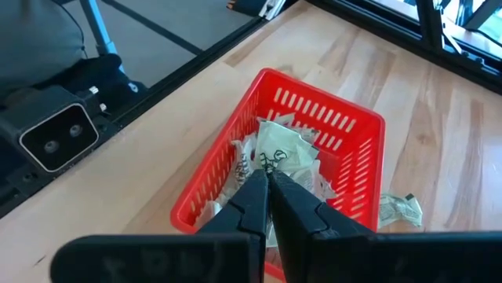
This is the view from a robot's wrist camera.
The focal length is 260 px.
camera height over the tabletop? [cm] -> Approx. 19.5 cm
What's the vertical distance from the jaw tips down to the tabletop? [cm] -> Approx. 9.9 cm
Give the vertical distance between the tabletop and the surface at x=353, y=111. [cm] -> Approx. 5.3 cm
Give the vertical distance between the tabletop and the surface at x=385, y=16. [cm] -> Approx. 1.8 cm
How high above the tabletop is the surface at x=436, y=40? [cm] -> Approx. 3.0 cm
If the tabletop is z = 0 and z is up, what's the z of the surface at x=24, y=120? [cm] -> Approx. 5.4 cm
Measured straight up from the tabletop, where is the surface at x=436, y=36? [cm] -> Approx. 3.5 cm
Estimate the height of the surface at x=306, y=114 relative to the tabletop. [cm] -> Approx. 3.1 cm
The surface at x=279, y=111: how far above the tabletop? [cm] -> Approx. 2.4 cm
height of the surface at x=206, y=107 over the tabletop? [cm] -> Approx. 0.0 cm
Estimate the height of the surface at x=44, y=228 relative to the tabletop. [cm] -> Approx. 0.0 cm
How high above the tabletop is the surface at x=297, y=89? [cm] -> Approx. 5.1 cm
